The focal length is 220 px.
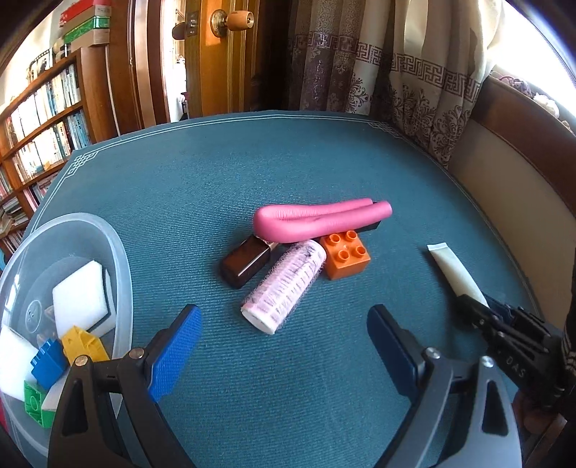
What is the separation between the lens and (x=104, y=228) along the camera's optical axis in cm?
13.6

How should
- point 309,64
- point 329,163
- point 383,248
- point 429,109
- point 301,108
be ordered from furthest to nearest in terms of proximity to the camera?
point 301,108 > point 309,64 > point 429,109 > point 329,163 > point 383,248

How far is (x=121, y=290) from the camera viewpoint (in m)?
0.109

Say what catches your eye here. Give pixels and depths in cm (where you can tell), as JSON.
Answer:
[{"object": "brown lipstick case", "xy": [246, 265], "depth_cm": 14.9}, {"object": "bookshelf", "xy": [40, 118]}, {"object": "curtain", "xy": [396, 72], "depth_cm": 33.4}, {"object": "translucent container", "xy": [120, 252], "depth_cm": 12.7}, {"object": "bent pink foam curler", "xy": [320, 220], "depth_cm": 15.7}, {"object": "orange brick", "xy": [345, 257], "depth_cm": 16.0}]

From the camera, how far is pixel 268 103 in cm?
70.5

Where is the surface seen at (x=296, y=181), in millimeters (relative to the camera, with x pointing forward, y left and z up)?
(243, -14, 73)

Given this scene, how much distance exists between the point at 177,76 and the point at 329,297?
298.5 centimetres

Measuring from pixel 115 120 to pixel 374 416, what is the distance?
1.337m

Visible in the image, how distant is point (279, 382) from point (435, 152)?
487 mm

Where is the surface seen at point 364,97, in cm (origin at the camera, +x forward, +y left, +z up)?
(41.2, -19.0, 35.1)

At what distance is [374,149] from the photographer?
329mm

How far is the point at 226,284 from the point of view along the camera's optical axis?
6.25 inches

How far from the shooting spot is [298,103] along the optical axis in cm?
55.0

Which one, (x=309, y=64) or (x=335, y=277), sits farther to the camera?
(x=309, y=64)

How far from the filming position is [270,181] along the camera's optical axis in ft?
0.786

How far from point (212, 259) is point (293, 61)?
663mm

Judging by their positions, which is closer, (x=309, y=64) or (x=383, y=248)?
(x=383, y=248)

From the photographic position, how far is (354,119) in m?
0.421
